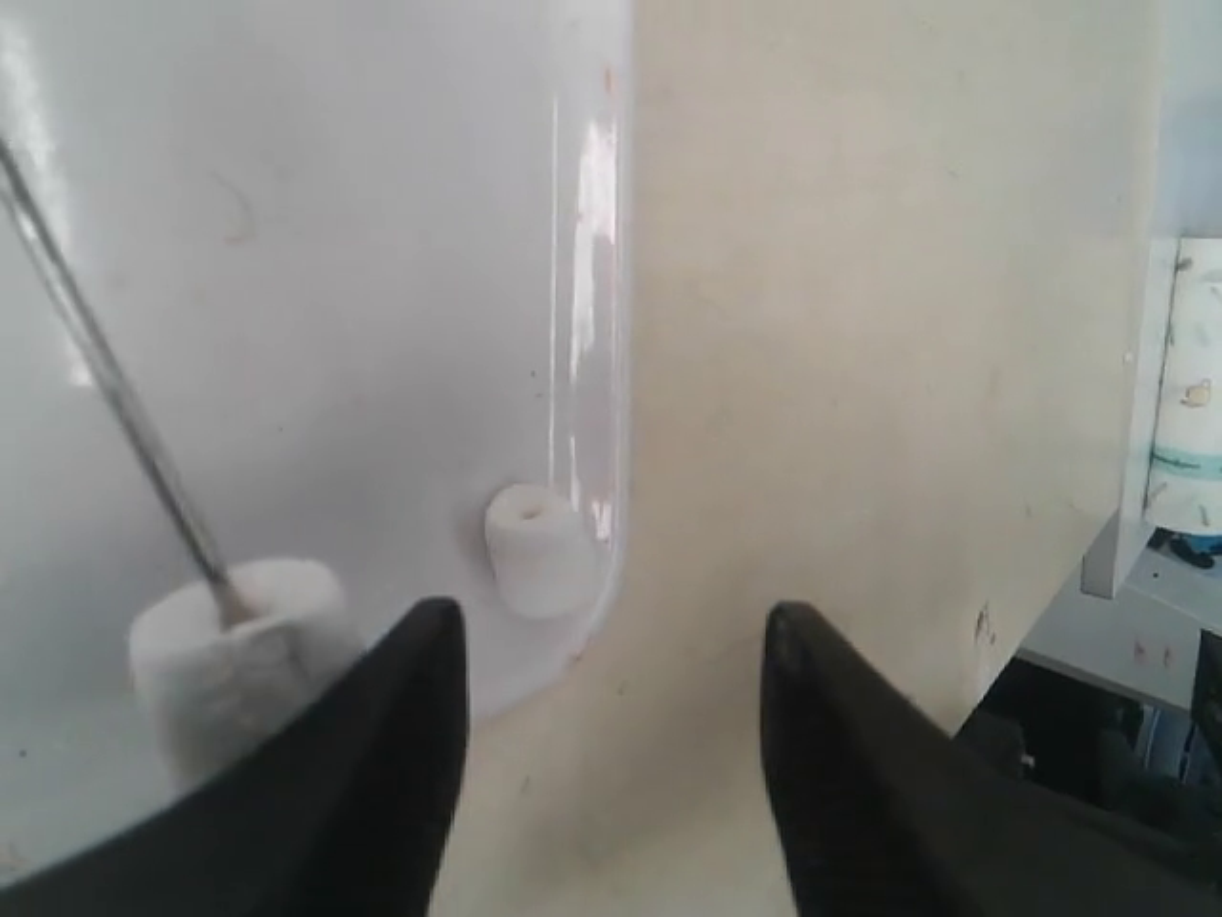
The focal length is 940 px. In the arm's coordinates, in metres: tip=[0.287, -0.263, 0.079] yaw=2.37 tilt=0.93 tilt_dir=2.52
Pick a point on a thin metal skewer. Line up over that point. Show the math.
Thin metal skewer: at (83, 325)
Where the gripper would land: (265, 534)
Error right in the picture ≈ -0.024 m
Error up in the picture ≈ 0.039 m
Picture right, in the arm's axes = (cos(yaw), sin(yaw)) = (cos(2.37), sin(2.37)) = (-0.717, 0.697)
Picture up, in the arm's axes = (-sin(yaw), cos(yaw)) = (-0.697, -0.717)
Move = error right × picture right + error up × picture up = -0.024 × (-0.717, 0.697) + 0.039 × (-0.697, -0.717) = (-0.010, -0.045) m
Target = tip + move = (0.287, -0.263) + (-0.010, -0.045) = (0.277, -0.308) m
Length of the move = √((-0.010)² + (-0.045)²) = 0.046 m
Already lined up (within 0.02 m)? 0.046 ≥ 0.02, so no
